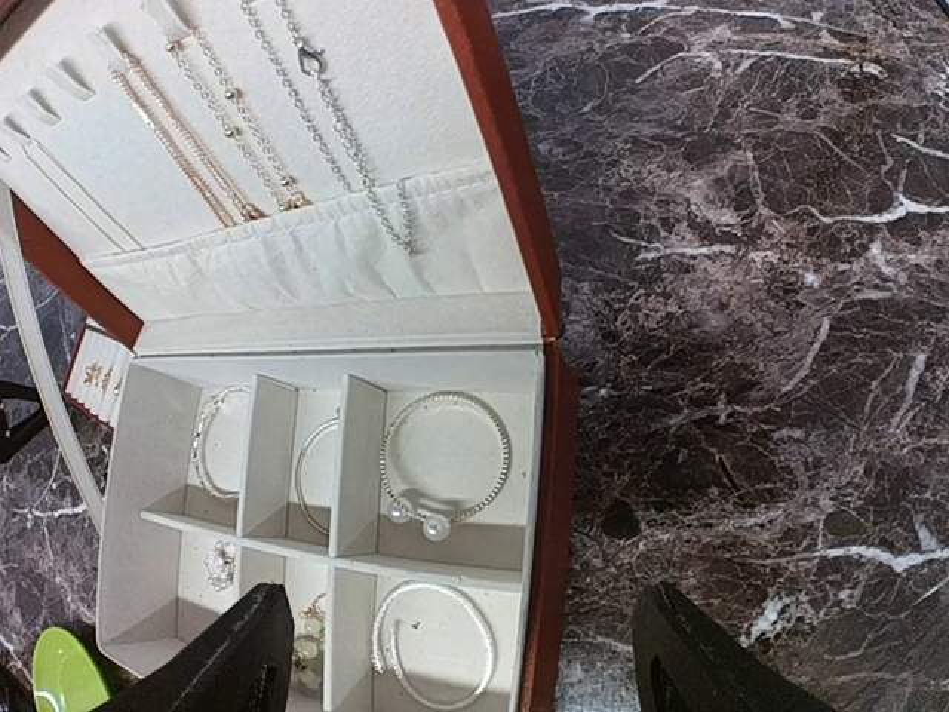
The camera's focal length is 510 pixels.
Question: Printing this photo line by line beginning at the top, would the mixed jewelry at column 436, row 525 start printing earlier than the lid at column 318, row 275?
[A] no [B] yes
Answer: A

Question: Would rotating the camera to the right push the lid further from the centre of view?
[A] no [B] yes
Answer: B

Question: Turning the picture 90 degrees clockwise into portrait, which half would hold the lid, the top or bottom?
[A] bottom [B] top
Answer: B

